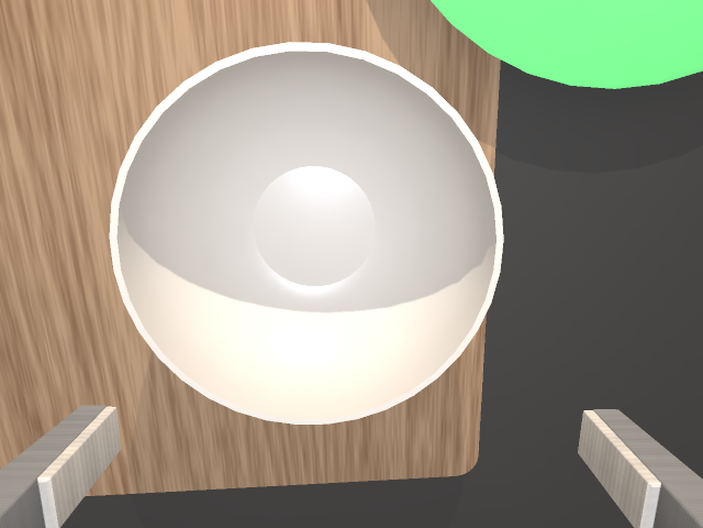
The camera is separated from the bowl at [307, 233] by 0.25m.
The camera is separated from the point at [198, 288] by 0.23m.
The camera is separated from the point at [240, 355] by 0.23m.
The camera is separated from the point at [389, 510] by 0.30m.
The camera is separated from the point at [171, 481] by 0.29m.
